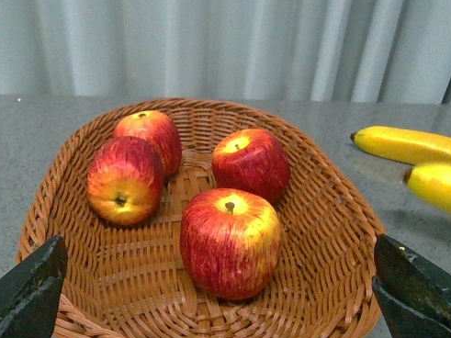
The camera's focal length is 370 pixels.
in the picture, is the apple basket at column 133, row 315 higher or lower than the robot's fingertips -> lower
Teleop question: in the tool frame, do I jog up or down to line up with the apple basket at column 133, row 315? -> down
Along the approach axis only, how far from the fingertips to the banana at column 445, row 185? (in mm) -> 182 mm
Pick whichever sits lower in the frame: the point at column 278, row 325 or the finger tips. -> the point at column 278, row 325
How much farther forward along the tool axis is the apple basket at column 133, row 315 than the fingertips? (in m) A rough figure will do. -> 0.08 m
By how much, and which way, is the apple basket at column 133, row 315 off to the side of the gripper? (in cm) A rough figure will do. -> left by 4 cm
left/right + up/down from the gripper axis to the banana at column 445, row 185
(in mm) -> right by 217 mm and down by 102 mm
